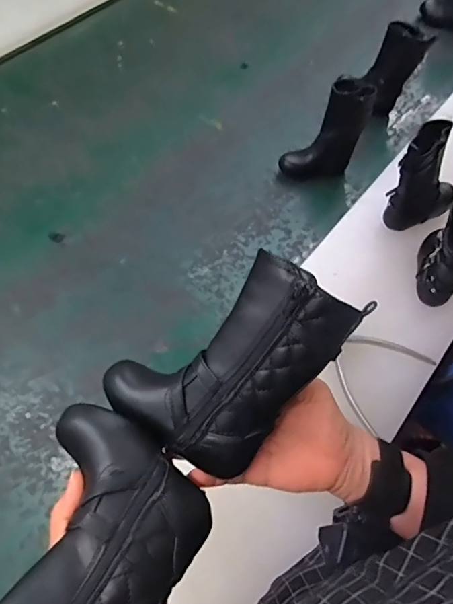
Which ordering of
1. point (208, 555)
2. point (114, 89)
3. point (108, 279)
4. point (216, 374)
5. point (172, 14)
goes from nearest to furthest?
point (216, 374) < point (208, 555) < point (108, 279) < point (114, 89) < point (172, 14)

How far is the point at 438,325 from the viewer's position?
701 millimetres

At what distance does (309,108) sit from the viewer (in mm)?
973

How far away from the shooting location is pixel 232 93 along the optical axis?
3.417 feet

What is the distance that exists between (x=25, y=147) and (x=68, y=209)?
0.694 ft

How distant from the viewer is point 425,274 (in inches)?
25.52

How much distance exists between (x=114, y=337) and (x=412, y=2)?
125.7 cm

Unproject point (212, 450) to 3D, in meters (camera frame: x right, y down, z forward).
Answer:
(-0.011, 0.111, 0.334)

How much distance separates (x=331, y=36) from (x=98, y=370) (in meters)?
0.959

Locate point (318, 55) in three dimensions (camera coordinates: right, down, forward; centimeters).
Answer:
(22.2, -59.1, 107.1)

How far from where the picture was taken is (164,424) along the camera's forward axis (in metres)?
0.338

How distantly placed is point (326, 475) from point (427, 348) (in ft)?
1.199

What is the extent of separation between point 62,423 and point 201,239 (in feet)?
1.681

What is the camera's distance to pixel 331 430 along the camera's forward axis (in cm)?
35.9

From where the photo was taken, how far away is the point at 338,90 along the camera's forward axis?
0.764 meters

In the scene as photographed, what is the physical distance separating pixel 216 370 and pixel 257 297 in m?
0.061

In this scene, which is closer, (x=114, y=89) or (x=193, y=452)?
(x=193, y=452)

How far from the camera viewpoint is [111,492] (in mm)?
293

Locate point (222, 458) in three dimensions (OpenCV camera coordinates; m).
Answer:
(-0.003, 0.118, 0.337)

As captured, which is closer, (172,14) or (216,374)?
(216,374)

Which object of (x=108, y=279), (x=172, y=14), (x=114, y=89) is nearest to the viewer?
(x=108, y=279)

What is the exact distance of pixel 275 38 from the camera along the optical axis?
1127mm

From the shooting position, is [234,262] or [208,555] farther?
[234,262]
